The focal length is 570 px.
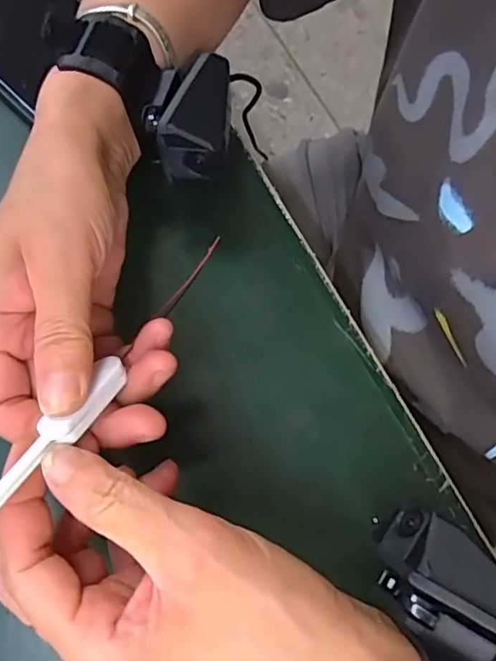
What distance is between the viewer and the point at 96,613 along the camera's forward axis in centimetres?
17.2

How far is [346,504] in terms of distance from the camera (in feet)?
0.920

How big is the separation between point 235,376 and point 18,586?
0.150 m

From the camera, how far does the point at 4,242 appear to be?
8.03 inches

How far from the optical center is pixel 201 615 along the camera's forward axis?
171mm

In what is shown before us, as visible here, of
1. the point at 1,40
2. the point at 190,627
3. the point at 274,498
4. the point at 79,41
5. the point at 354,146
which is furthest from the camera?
the point at 354,146

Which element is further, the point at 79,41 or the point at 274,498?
the point at 274,498

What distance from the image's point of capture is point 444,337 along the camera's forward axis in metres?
0.339

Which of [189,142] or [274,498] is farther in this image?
[274,498]

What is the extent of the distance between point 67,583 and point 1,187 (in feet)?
0.737

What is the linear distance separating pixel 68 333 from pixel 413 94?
211 mm

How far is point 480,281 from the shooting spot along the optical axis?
28.3 cm

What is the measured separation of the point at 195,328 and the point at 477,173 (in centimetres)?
15.1

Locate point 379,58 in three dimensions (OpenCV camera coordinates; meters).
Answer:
(0.264, -0.567, 1.266)

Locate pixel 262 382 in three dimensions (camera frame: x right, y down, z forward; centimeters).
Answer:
(0.6, 2.7, 29.2)

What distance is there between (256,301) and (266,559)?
6.03 inches

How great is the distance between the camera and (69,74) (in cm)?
23.8

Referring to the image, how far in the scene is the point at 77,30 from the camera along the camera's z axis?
24.8 cm

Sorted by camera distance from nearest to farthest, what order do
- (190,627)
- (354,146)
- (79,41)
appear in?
(190,627) < (79,41) < (354,146)

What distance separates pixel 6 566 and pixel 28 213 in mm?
125

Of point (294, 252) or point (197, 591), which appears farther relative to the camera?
point (294, 252)

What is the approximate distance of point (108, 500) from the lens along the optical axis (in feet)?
0.589

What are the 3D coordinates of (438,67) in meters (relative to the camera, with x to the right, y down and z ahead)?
(0.086, -0.122, 0.285)
